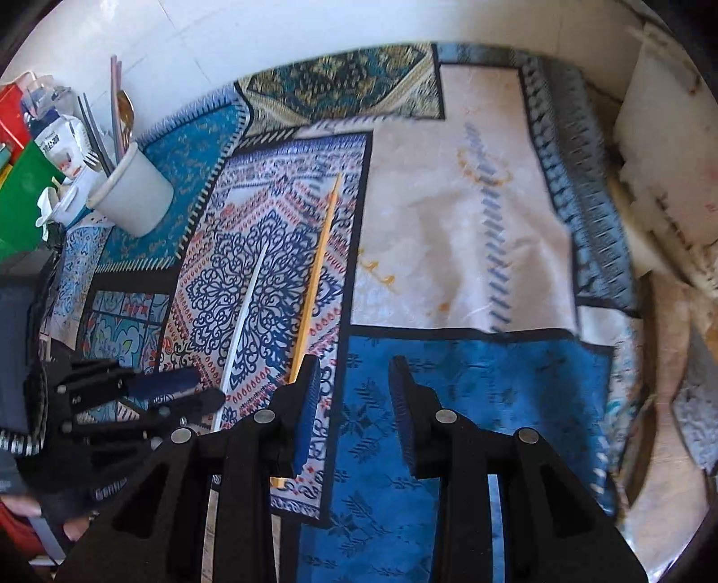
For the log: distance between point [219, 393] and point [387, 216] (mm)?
173 mm.
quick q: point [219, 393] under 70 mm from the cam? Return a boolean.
False
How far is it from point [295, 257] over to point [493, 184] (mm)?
170 mm.
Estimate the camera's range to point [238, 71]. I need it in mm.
245 mm.
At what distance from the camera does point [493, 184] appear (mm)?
191 mm.
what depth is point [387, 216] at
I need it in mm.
200 mm.
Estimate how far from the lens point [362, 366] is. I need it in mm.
168 mm.
